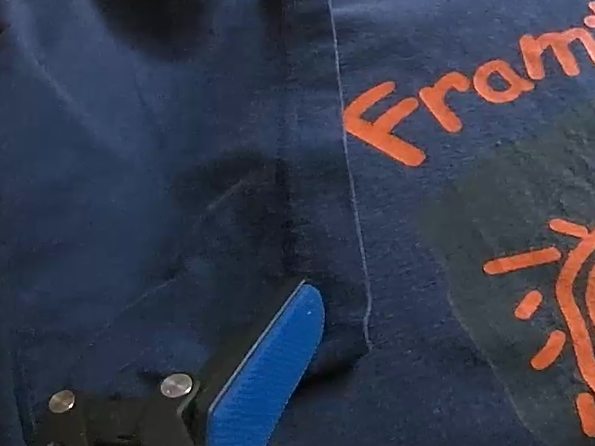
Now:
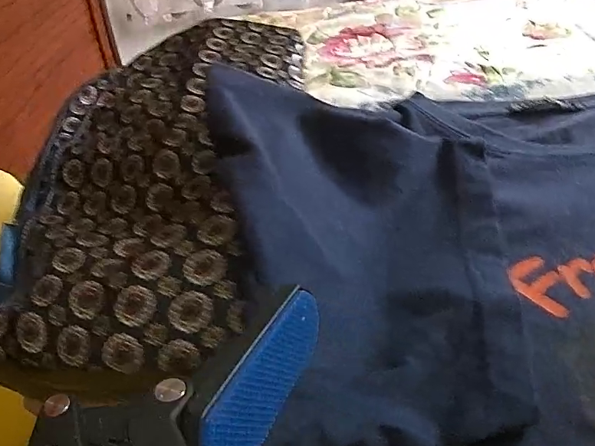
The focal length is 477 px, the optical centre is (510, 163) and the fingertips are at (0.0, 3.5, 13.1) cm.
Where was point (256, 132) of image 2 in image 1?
[24, 9]
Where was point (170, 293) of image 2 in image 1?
out of view
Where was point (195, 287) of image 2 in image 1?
out of view
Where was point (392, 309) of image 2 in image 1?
[188, 192]
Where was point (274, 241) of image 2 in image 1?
[19, 131]
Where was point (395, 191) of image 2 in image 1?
[206, 34]
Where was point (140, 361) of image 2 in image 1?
out of view
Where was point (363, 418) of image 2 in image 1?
[129, 359]
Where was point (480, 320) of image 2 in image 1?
[285, 187]
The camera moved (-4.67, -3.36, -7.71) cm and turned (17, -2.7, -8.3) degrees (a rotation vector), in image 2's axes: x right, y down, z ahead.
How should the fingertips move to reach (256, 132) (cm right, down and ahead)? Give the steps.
Match in image 1: (24, 9)
Lens distortion: too large to triangulate
Estimated depth ~ 19.6 cm
Right of the camera ~ -11.6 cm
Down from the camera ~ -1.4 cm
From the fingertips = (right, down, depth) - fingertips = (-11.6, -1.4, 19.6) - (0.0, 3.5, 13.1) = (-11.6, -4.9, 6.5) cm
Between the fingers? no
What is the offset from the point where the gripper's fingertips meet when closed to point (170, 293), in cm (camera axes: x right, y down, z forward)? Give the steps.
Match in image 1: out of view, so can't triangulate
Estimated depth ~ 13.1 cm
Right of the camera ~ -11.9 cm
Down from the camera ~ 4.6 cm
From the fingertips = (right, down, depth) - fingertips = (-11.9, 4.6, 13.1) - (0.0, 3.5, 13.1) = (-11.9, 1.1, 0.0) cm
Between the fingers? no
